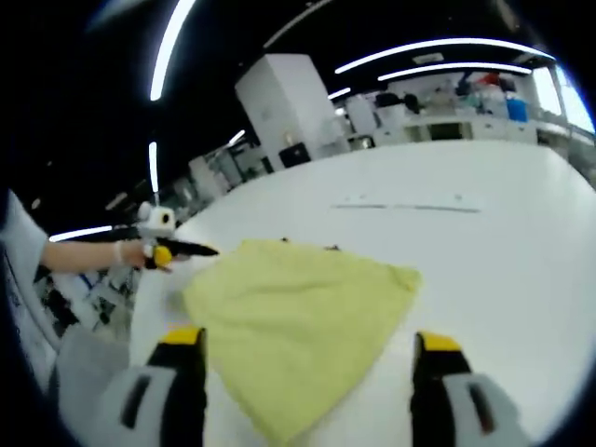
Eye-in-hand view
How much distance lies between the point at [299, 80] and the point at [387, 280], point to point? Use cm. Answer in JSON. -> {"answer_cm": 326.2}
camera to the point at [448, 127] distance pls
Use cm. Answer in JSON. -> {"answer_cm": 197.1}
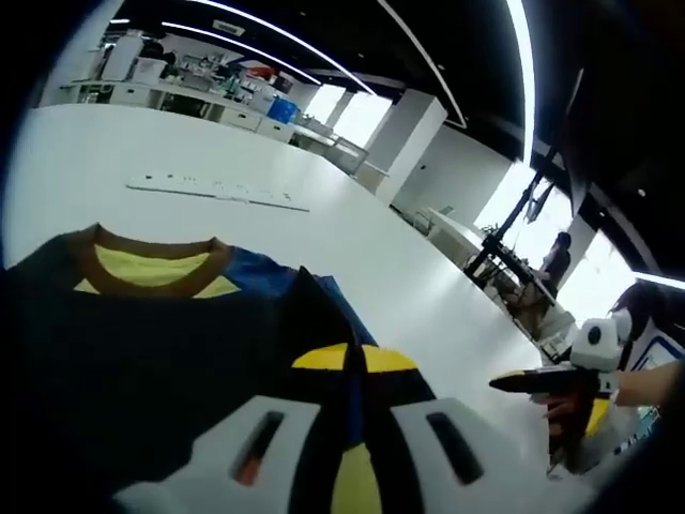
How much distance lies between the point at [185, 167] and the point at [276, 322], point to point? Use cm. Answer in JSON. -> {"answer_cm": 29.1}
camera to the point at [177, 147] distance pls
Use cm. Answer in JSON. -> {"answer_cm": 29.6}
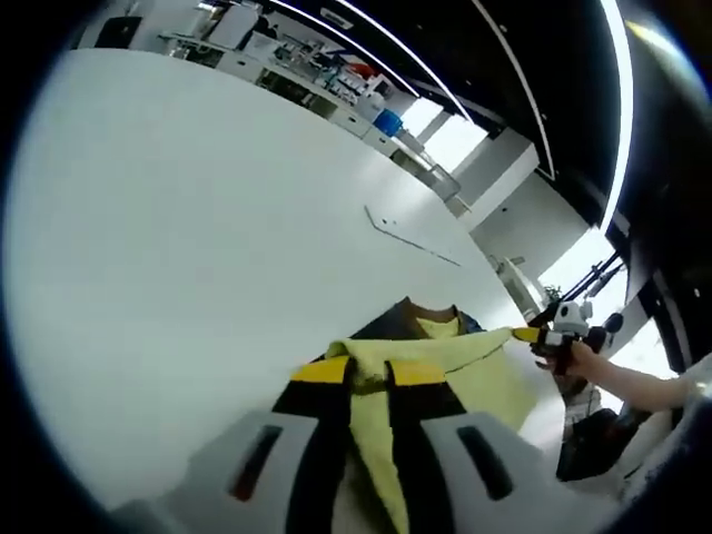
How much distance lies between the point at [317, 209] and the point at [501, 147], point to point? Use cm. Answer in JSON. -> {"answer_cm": 483.8}
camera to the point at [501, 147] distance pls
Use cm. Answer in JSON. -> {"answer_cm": 365.4}
